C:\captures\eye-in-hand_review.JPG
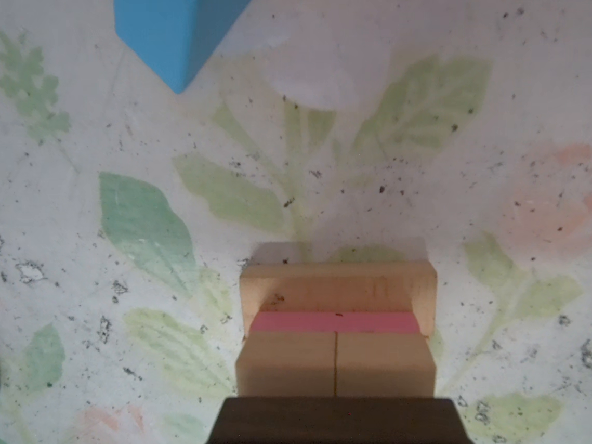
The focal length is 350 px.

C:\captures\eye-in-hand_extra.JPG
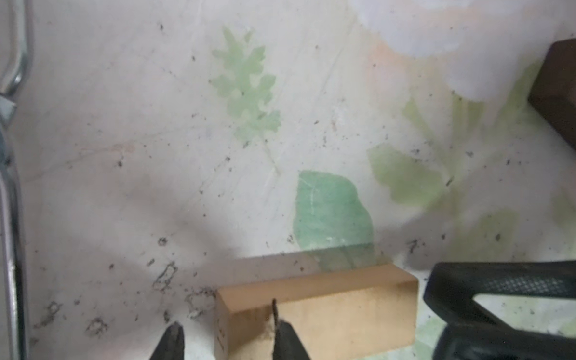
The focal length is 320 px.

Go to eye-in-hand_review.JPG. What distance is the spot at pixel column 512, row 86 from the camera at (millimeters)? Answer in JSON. {"result_mm": 121}
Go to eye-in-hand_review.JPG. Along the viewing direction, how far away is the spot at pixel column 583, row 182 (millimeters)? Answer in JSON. {"result_mm": 123}
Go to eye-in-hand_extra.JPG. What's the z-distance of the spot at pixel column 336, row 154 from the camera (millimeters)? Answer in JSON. {"result_mm": 125}
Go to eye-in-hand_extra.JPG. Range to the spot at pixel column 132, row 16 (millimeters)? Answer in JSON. {"result_mm": 85}
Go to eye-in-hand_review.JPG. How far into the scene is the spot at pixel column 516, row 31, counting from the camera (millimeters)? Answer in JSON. {"result_mm": 118}
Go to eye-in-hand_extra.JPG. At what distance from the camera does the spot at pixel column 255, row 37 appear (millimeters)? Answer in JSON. {"result_mm": 104}
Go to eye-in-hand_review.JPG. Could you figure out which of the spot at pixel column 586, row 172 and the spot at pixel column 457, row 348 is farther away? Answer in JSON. {"result": "spot at pixel column 457, row 348"}
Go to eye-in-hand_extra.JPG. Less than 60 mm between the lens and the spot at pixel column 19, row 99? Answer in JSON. {"result": false}
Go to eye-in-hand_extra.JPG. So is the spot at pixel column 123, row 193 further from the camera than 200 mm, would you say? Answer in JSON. {"result": false}
